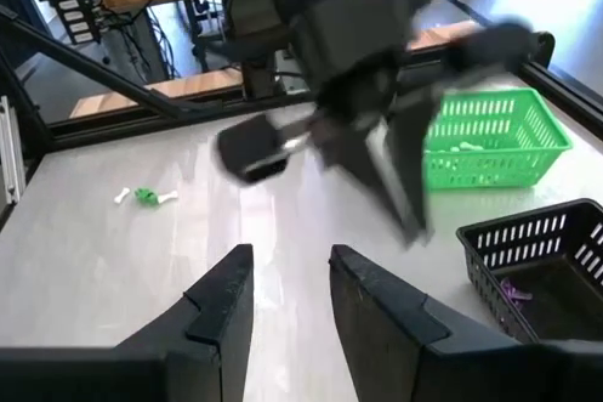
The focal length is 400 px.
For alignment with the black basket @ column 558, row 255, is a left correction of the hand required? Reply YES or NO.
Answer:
NO
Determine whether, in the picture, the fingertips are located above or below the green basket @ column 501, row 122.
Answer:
Below
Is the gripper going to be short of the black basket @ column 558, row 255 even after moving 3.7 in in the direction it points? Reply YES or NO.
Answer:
YES
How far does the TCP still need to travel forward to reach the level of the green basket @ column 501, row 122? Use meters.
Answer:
0.355 m
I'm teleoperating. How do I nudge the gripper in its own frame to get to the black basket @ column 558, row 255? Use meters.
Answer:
Right: 0.236 m, down: 0.104 m, forward: 0.194 m
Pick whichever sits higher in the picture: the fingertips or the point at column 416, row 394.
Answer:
The fingertips
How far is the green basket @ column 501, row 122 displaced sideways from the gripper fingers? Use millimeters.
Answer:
Right: 261 mm
